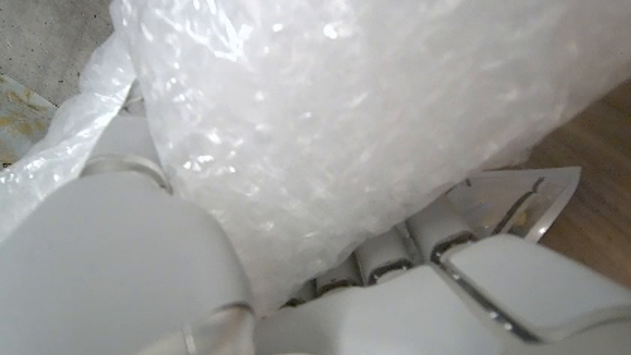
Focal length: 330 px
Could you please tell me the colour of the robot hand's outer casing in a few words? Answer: Light grey or white
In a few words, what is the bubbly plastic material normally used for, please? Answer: Protecting fragile items in packaging
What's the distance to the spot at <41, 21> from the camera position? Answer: about 727 millimeters
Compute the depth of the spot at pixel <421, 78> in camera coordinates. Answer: about 74 millimeters
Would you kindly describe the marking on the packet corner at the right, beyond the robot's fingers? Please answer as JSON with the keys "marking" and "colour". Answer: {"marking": "streak or line", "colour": "dark"}
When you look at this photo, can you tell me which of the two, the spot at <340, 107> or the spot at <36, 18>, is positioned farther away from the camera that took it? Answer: the spot at <36, 18>
